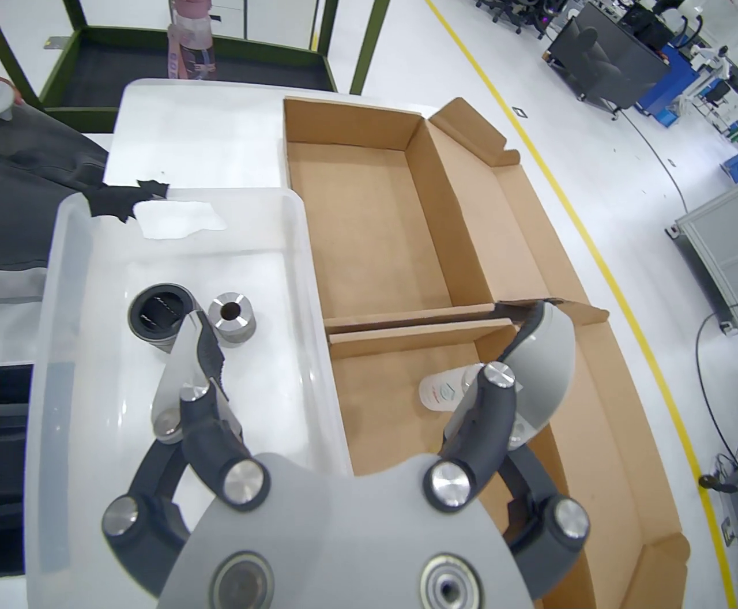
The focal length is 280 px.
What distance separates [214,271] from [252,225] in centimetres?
7.5

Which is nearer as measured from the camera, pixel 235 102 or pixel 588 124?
pixel 235 102

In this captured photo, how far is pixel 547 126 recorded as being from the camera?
2.024m

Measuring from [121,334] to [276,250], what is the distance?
0.597 ft

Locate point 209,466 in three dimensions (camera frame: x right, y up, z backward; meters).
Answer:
(-0.038, -0.043, -0.067)

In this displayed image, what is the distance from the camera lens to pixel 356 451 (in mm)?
280

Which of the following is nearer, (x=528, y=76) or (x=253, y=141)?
(x=253, y=141)

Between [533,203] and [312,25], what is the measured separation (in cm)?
175.6

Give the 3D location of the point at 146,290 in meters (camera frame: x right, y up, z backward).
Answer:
(-0.182, 0.003, -0.228)

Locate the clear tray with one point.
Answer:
(311, 289)

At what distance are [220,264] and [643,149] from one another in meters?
4.091

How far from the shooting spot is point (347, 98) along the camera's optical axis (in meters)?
0.495

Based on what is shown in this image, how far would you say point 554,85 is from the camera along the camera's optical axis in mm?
2486

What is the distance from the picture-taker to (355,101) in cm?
49.2

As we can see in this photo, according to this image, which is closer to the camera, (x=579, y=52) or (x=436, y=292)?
(x=436, y=292)

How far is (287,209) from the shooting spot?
0.280 meters

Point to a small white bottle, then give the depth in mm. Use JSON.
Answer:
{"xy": [448, 391], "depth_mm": 261}

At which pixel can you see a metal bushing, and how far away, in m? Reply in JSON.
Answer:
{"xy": [231, 319], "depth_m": 0.271}

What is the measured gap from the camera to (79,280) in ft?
0.753

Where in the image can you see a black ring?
[159, 314]

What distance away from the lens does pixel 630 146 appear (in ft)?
8.099
